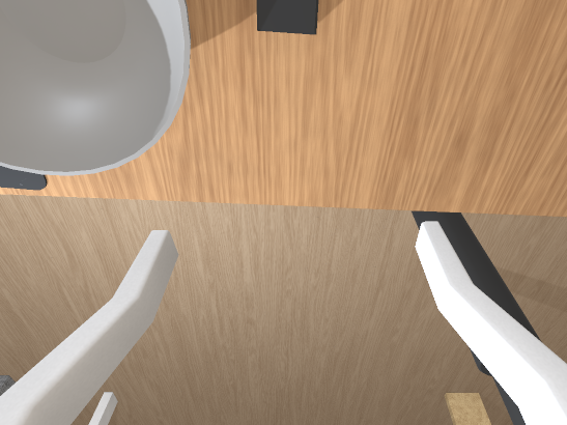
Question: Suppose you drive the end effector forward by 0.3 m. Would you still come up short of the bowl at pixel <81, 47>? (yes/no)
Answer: no

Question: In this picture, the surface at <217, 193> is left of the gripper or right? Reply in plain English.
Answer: In the photo, the surface at <217, 193> is found to the left of the gripper.

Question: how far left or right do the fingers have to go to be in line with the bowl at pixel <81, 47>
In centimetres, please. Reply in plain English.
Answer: Taken left-right from the claw, the bowl at pixel <81, 47> is located 14.7 cm to the left.

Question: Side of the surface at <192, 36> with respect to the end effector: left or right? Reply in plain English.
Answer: From the hand's current position, the surface at <192, 36> is to the left.

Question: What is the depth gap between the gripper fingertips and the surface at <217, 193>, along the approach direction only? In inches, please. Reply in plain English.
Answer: To be level with the surface at <217, 193>, the gripper must still advance 5.6 in.

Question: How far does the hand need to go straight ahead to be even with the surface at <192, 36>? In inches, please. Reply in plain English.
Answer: For the fingertips to be even with the surface at <192, 36>, the arm must advance 6.0 in.

